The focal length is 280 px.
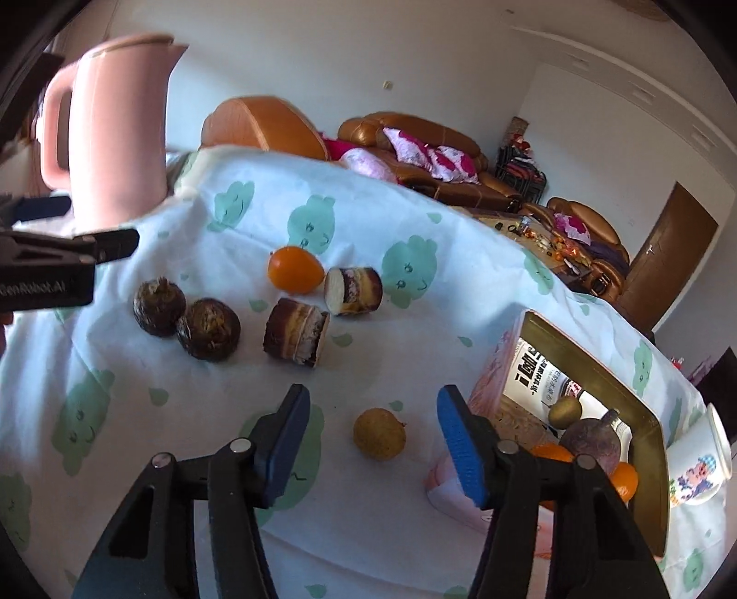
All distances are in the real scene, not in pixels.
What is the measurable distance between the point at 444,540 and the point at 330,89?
2.667 metres

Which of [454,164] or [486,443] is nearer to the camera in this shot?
[486,443]

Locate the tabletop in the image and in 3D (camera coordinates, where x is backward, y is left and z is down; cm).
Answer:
(415, 332), at (-20.8, -3.3, 1.1)

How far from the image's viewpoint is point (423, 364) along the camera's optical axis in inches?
7.44

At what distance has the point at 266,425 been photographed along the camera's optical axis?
0.259 ft

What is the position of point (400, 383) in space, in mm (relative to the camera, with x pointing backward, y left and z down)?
(-172, -18, 41)

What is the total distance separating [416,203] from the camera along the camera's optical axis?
0.237 meters

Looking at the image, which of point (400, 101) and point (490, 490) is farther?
point (400, 101)

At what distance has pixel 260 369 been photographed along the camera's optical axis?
0.152 metres

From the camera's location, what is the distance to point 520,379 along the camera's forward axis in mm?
199

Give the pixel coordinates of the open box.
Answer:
(645, 429)

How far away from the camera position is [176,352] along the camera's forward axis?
13.9cm

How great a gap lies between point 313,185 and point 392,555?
0.899ft

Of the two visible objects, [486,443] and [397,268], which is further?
[397,268]

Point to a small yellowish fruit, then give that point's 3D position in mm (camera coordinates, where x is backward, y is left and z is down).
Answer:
[379,433], at (-127, -4, 55)

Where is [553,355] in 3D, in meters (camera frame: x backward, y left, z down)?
(-0.200, -0.152, 0.032)

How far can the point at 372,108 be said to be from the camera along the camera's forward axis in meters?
2.140

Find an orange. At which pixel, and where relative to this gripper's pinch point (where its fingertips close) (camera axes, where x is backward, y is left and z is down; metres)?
[295, 270], offset (-0.059, 0.053, -0.069)

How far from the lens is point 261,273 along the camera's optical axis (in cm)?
20.8

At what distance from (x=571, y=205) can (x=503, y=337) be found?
3958mm
